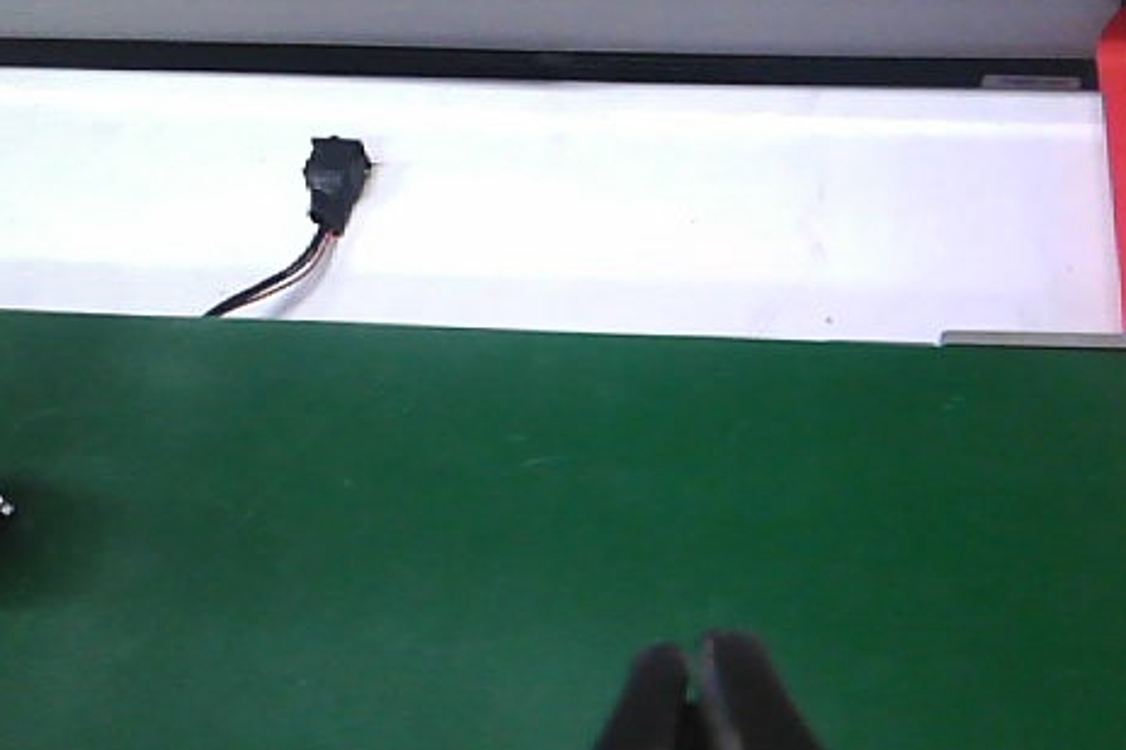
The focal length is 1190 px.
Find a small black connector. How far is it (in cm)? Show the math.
Location: (340, 163)
Edges: (317, 223), (348, 138)
Apparent span = sqrt((348 - 317)^2 + (223 - 138)^2) = 90 px
Actual span ≈ 3.8 cm
Depth = focal length * actual span / apparent span = 1190 * 3.8 / 90 = 50.2 cm
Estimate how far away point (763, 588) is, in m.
0.302
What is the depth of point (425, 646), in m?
0.302
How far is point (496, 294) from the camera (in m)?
0.447
